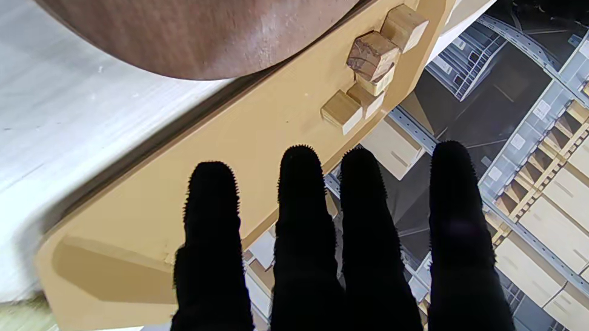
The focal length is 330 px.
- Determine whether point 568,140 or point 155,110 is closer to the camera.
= point 155,110
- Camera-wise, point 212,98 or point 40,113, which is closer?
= point 40,113
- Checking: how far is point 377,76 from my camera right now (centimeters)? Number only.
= 27.8
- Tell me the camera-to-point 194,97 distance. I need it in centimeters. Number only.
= 17.5
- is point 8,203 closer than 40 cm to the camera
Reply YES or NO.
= YES
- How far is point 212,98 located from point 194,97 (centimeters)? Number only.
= 1.3
